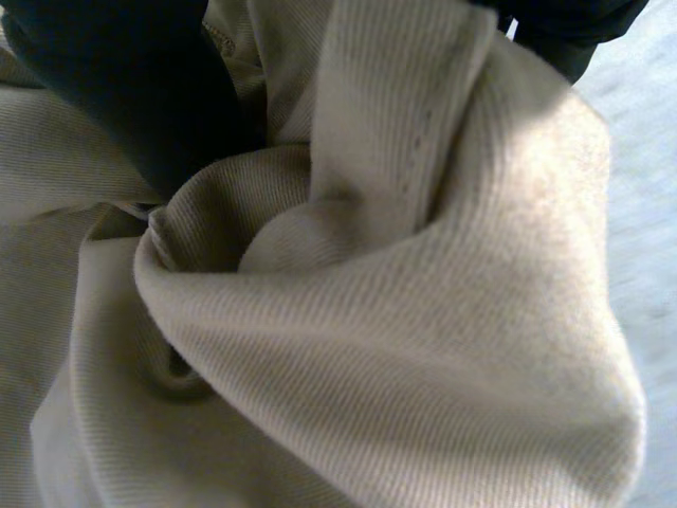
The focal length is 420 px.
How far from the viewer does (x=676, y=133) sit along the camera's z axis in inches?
21.02
